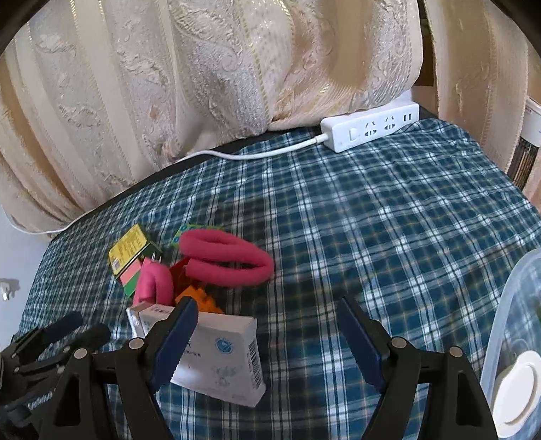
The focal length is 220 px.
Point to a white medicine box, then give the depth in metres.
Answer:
[225,359], 0.100 metres

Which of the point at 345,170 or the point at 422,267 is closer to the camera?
the point at 422,267

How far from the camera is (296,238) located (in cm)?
20.0

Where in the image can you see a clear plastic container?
[507, 309]

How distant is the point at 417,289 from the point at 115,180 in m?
0.564

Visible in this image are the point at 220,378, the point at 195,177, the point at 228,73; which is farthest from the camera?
the point at 195,177

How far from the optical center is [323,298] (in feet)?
0.505

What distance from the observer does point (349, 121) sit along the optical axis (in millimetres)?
253

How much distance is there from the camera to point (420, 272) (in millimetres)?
140

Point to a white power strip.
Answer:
[369,130]

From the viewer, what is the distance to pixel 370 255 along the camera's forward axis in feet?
0.544

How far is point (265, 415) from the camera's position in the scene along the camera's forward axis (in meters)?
0.103

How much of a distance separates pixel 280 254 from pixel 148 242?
149mm

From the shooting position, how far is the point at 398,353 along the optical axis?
59mm

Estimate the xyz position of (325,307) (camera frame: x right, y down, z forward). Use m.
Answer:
(0.041, 0.064, 0.148)

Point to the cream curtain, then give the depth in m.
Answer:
[214,79], 0.237 m

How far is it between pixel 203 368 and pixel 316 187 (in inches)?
8.18

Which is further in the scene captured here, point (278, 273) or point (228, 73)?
point (228, 73)

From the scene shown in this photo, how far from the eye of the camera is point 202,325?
0.342 feet

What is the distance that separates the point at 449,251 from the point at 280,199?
0.183 m

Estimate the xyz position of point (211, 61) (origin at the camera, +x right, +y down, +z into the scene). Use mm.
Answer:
(-71, -200, 212)
